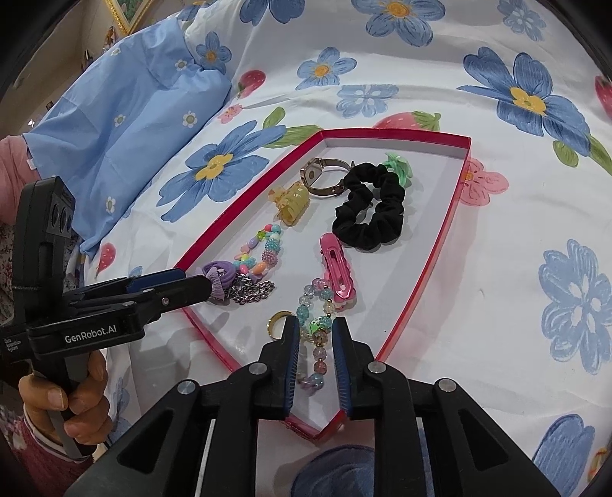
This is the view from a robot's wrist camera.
* **camera range to the black scrunchie:** 177 mm
* **pink clip (x, y):** x=337, y=268
* **depth reading for the spot at pixel x=195, y=108:** 500 mm
